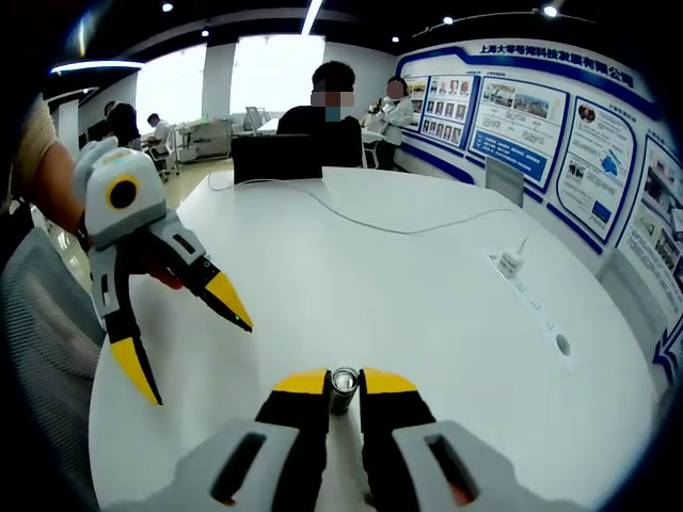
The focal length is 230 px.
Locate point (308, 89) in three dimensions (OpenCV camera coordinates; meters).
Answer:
(-0.704, -3.366, 3.326)

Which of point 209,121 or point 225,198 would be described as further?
point 209,121

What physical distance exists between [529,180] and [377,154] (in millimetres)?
1585

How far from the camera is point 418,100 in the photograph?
292.6 cm

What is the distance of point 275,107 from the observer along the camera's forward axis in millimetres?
3411

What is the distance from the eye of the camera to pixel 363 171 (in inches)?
26.17

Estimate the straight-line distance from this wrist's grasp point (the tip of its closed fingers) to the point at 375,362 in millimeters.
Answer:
68

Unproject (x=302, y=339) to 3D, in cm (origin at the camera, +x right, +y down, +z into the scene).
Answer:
(-3.9, 6.9, 19.6)

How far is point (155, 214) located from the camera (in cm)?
13.6

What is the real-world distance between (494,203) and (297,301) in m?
0.787

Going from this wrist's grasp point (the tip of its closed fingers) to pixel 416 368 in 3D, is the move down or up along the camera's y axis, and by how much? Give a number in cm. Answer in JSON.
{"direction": "down", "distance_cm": 3.4}

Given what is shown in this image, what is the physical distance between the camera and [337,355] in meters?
0.188

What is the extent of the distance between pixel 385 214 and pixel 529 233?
0.507 meters

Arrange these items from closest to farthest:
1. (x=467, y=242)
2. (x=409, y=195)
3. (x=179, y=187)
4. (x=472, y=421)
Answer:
(x=472, y=421) < (x=467, y=242) < (x=409, y=195) < (x=179, y=187)

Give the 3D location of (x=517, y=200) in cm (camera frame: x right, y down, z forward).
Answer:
(118.2, -44.3, 117.8)

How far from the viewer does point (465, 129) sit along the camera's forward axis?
2.161 meters

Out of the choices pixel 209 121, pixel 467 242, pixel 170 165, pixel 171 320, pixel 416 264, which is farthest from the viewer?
pixel 209 121

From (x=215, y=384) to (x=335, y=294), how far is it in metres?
0.155

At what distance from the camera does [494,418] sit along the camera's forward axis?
0.452ft

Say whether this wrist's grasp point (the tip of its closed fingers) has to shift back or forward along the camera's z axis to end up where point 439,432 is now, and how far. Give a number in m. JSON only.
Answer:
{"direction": "back", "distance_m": 0.077}

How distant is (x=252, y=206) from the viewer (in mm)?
394

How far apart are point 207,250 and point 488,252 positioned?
481 millimetres

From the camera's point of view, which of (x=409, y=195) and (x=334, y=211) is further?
(x=409, y=195)

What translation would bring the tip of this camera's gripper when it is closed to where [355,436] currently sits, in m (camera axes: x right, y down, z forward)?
(0.004, 0.067, 0.006)

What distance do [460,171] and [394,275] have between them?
9.326 ft

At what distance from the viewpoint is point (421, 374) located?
7.02 inches

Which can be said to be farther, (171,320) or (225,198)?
(225,198)
